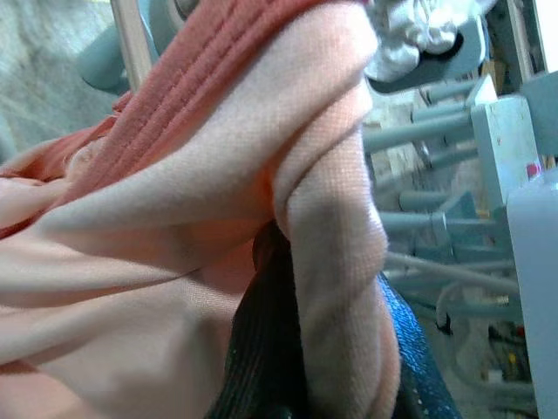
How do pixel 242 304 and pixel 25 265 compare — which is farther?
pixel 25 265

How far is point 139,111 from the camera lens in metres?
0.071

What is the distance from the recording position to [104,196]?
3.18 inches

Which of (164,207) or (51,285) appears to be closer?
(164,207)

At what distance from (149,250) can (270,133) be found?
0.180 ft

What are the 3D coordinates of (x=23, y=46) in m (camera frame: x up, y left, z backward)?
(0.325, 0.524, -0.711)

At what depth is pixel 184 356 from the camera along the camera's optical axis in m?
0.102

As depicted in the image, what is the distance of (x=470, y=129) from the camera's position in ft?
3.654

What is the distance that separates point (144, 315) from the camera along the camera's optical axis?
4.04 inches

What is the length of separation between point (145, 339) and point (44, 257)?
0.037 m

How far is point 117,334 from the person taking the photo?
105mm

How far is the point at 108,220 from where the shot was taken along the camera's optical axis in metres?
0.083

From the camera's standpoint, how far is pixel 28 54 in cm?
71.5

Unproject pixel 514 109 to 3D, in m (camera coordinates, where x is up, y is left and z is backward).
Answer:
(0.343, -0.830, -1.237)

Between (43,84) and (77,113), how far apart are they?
0.081 m

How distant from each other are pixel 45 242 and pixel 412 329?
0.097 meters

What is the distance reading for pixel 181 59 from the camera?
0.209 ft

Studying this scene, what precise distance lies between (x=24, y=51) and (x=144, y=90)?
0.863 metres

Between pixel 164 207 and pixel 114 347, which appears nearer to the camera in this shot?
pixel 164 207

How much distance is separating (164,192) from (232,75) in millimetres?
26

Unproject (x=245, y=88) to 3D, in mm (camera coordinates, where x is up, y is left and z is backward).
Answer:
(20, 6, -60)
